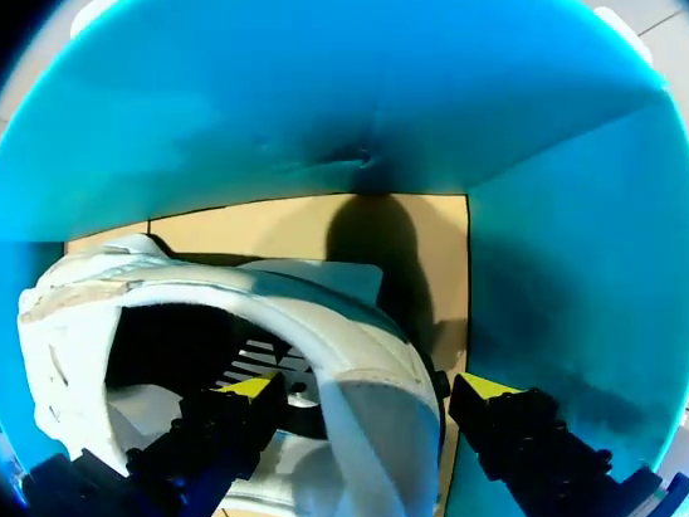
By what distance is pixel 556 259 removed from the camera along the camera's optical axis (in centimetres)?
7.4

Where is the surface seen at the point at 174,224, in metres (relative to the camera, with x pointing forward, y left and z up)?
(0.148, 0.113, 0.024)

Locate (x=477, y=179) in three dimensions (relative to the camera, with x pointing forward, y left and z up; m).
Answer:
(0.118, -0.066, 0.041)

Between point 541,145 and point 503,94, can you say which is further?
point 541,145

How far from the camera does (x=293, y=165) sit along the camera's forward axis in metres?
0.101

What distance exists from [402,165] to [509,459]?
113 millimetres

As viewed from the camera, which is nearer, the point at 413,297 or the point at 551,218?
the point at 551,218

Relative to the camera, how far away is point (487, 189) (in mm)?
122

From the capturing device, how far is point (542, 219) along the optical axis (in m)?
0.081

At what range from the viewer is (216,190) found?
0.119m

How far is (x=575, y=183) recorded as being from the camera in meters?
0.060

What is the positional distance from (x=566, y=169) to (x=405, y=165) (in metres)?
0.065

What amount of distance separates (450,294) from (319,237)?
0.084 m

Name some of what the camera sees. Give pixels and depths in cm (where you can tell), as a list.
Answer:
- box wall [553, 222]: 7.4 cm
- shoe [203, 297]

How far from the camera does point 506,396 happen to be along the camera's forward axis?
0.068m

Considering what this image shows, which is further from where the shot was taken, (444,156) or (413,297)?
(413,297)

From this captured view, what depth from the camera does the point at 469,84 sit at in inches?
1.87

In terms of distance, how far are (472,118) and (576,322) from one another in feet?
0.246
